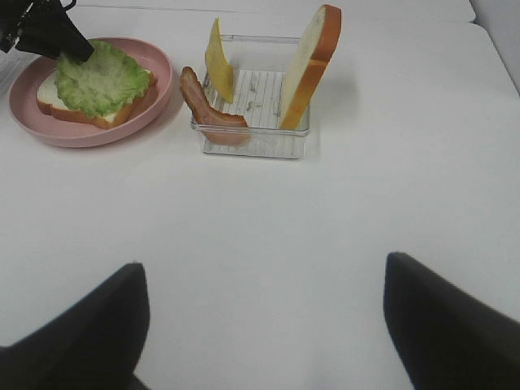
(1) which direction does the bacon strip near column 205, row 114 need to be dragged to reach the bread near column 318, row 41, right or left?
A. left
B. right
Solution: B
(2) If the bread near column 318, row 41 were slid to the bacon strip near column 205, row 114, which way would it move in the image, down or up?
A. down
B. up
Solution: A
